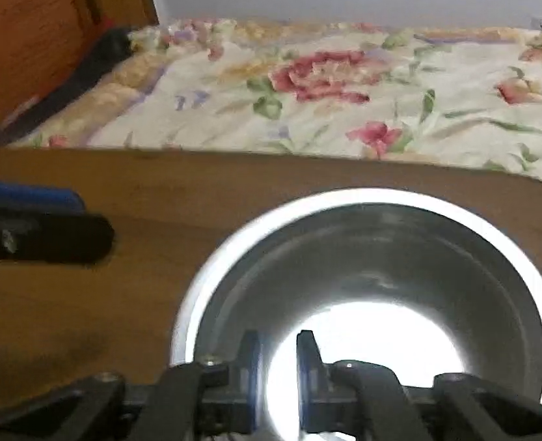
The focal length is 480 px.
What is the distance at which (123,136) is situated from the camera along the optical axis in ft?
3.126

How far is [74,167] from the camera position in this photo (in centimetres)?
36.5

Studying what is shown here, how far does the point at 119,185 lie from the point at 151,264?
0.306 ft

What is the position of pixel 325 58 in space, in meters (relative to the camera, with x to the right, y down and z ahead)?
(0.127, -0.383, 1.101)

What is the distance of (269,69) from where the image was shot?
1.102 meters

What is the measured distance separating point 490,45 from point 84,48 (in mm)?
1081

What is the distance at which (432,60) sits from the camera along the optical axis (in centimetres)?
101.9

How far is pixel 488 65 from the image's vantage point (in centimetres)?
95.8

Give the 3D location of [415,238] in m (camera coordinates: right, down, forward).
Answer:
(0.049, 0.006, 0.159)

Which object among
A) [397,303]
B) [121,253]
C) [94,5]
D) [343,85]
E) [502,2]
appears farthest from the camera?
[502,2]

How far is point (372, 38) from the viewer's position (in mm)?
1155

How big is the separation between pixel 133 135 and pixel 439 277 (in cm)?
88.2

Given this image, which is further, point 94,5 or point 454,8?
point 454,8

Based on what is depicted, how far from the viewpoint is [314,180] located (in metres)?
0.291

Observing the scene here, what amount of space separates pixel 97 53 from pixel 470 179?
118.9 cm

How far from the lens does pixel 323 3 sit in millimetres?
1885

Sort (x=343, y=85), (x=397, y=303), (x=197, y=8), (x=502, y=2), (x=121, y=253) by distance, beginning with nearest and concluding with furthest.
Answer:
(x=397, y=303), (x=121, y=253), (x=343, y=85), (x=502, y=2), (x=197, y=8)

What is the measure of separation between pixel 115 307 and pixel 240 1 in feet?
6.720

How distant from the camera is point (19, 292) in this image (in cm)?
26.3

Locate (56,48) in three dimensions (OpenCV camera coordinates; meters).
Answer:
(-0.583, -0.469, 1.167)

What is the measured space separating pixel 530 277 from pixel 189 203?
21.1 cm

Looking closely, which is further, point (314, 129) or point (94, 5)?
point (94, 5)

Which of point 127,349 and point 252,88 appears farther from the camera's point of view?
point 252,88
